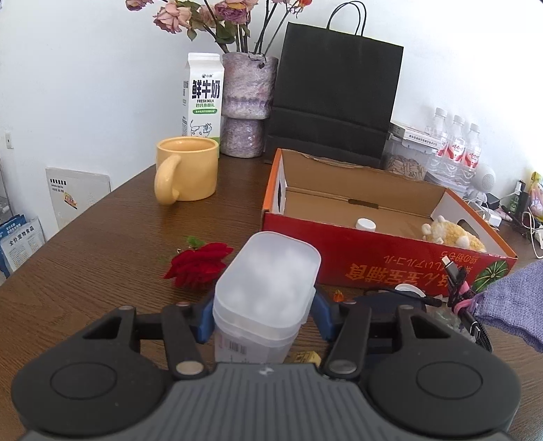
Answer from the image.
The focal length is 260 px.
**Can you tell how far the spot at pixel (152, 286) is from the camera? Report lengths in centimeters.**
21.9

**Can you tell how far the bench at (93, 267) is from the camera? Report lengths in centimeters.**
22.2

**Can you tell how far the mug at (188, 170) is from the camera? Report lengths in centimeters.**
34.3

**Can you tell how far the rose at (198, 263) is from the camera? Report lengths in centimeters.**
19.7

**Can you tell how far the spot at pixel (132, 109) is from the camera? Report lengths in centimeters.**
66.3

